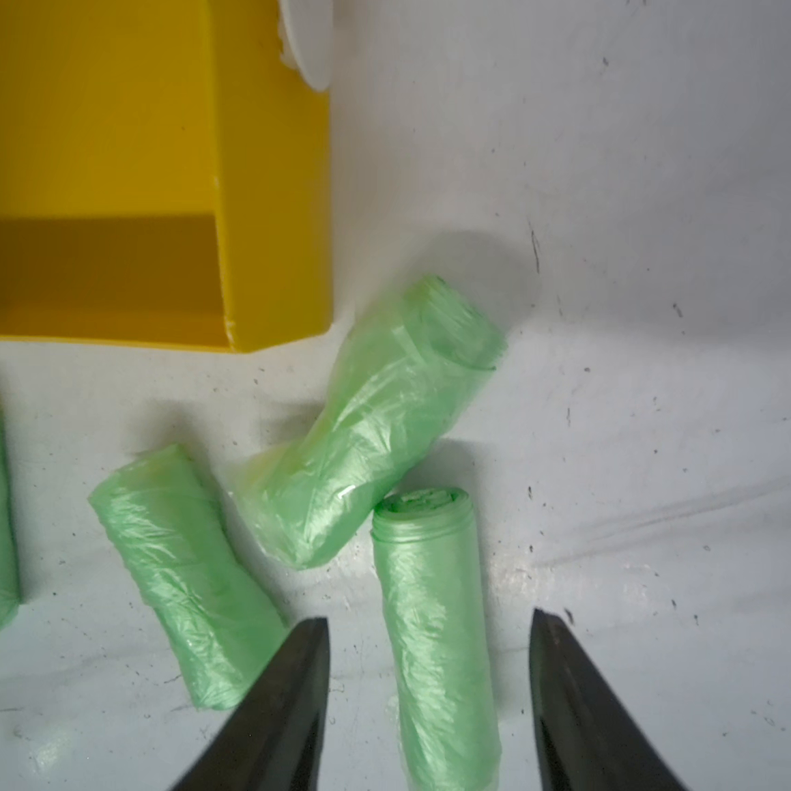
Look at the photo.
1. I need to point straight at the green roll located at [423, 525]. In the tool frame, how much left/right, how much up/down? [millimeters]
3 millimeters left / 25 millimeters down
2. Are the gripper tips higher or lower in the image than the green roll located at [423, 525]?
lower
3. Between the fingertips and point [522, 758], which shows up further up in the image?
the fingertips
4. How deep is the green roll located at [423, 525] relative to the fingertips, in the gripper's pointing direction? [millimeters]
60 millimeters
